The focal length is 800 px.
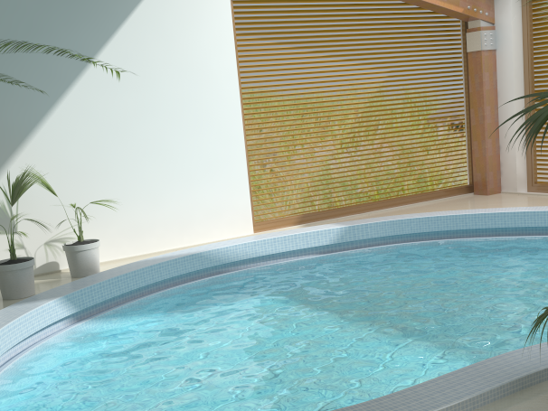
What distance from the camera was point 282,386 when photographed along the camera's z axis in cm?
559

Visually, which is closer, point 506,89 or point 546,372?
point 546,372

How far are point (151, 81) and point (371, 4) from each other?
12.9ft

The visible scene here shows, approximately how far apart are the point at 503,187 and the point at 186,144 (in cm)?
527

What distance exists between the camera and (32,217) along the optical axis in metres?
9.18

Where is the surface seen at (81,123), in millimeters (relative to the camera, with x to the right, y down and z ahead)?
(-2216, -942, 9408)

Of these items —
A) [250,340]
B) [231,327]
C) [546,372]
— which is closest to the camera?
[546,372]

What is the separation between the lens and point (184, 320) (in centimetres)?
765

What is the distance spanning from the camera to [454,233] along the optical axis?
10.5 metres

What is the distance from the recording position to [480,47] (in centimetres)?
1212

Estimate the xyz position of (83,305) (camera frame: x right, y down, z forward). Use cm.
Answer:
(-188, 100, 794)

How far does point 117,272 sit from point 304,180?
9.95 metres

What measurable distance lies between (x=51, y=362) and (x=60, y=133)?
11.2 feet

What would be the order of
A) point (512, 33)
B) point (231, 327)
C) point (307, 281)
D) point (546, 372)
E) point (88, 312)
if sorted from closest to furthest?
point (546, 372) < point (231, 327) < point (88, 312) < point (307, 281) < point (512, 33)

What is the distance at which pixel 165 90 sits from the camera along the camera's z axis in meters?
9.92

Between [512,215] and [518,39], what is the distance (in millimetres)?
3261

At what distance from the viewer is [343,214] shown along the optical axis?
38.0 feet

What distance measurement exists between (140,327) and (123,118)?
10.1 feet

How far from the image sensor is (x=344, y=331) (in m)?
6.78

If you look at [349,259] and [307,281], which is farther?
[349,259]

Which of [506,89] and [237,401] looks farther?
[506,89]

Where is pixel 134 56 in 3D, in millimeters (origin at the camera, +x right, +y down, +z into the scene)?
(-1651, -1757, 9689)

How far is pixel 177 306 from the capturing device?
27.0 ft
